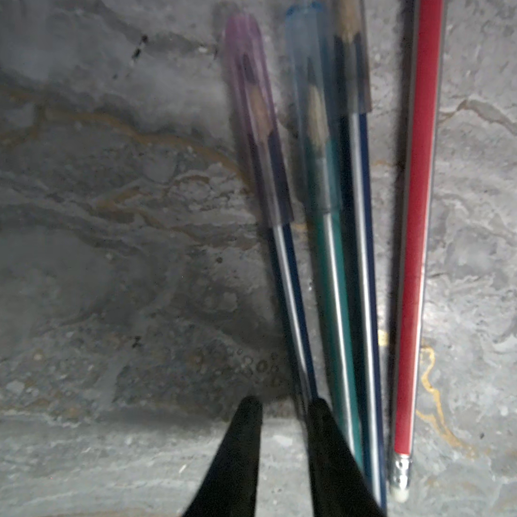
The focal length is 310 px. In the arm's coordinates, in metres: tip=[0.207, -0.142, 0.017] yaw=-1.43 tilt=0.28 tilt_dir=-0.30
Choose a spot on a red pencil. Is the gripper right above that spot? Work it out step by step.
Red pencil: pixel (419, 219)
Going straight down, the gripper lands at: (282, 395)
Error right in the picture ≈ 0.040 m
Error up in the picture ≈ 0.056 m
Picture right, in the arm's axes = (cos(yaw), sin(yaw)) = (cos(-1.43), sin(-1.43)) = (0.140, -0.990)
Picture up, in the arm's axes = (-sin(yaw), cos(yaw)) = (0.990, 0.140)
Move = error right · picture right + error up · picture up = 0.040 · (0.140, -0.990) + 0.056 · (0.990, 0.140) = (0.061, -0.032) m
Target = tip + move = (0.207, -0.142) + (0.061, -0.032) = (0.268, -0.174) m
Distance to move = √(0.061² + (-0.032)²) = 0.069 m
Lined up (within 0.02 m)? 0.069 ≥ 0.02, so no
